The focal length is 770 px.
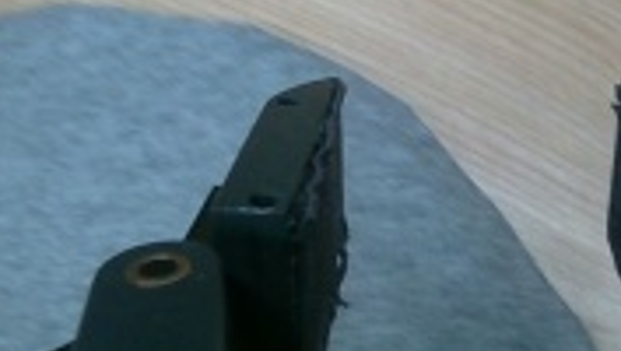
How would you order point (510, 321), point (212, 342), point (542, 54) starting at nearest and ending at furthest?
point (212, 342) → point (510, 321) → point (542, 54)

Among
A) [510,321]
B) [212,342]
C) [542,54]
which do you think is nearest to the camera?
[212,342]

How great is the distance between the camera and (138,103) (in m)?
0.167

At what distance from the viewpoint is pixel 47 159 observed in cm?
16.9

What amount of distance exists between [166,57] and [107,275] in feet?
0.338

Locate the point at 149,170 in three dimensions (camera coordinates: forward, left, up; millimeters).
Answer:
(162, 32, 2)

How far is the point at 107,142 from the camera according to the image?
0.167m

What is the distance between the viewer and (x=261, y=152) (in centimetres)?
8.5

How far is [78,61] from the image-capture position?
6.83 inches

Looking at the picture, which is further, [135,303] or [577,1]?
[577,1]

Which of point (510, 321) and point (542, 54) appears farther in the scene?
point (542, 54)

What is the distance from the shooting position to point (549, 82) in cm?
15.8

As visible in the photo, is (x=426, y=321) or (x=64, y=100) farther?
(x=64, y=100)

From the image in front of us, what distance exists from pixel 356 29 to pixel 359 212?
0.047 meters

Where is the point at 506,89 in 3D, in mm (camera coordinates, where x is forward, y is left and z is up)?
(159, -42, 18)

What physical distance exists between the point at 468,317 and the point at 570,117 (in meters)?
0.049

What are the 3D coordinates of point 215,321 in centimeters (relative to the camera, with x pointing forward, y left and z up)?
(6.5, 0.7, -1.2)

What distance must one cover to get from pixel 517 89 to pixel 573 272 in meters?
0.040

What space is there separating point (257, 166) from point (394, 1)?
0.328 ft

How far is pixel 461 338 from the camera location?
0.137 meters

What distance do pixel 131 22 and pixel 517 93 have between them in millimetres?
86

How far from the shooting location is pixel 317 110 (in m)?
0.094

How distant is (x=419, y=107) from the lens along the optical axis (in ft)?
0.531
